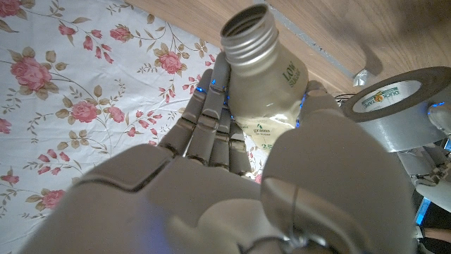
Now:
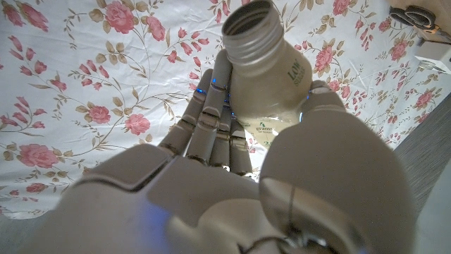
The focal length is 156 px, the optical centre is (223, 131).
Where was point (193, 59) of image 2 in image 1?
[150, 130]
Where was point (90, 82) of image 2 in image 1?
[49, 168]
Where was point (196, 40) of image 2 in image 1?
[151, 116]
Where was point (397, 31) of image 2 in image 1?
hidden
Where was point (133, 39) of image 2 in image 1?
[96, 125]
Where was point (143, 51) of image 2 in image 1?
[105, 132]
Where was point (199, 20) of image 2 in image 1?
[152, 103]
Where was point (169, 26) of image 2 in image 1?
[128, 111]
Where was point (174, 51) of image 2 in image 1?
[133, 128]
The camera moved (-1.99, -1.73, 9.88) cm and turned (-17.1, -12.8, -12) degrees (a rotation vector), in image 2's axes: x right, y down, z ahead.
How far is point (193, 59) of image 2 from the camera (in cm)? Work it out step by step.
In image 1: (150, 130)
Lens distortion: small, but non-square pixels can throw off triangulation
Depth by eye ≈ 37.0 cm
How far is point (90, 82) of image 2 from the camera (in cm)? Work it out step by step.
In image 1: (49, 168)
Lens distortion: small
Without the rotation = (49, 168) rotated by (17.1, 12.8, 12) degrees = (113, 91)
Shift in x = 113 - 90 = 23 px
Pixels from centre = 113 - 223 = -110 px
Depth = (focal length * move right - pixels from centre * move ahead) / shift = (156 * (-1.99) - (-110) * 9.88) / 23 = (-310.44 - (-1086.8)) / 23 = 776.36 / 23 = 33.8 cm
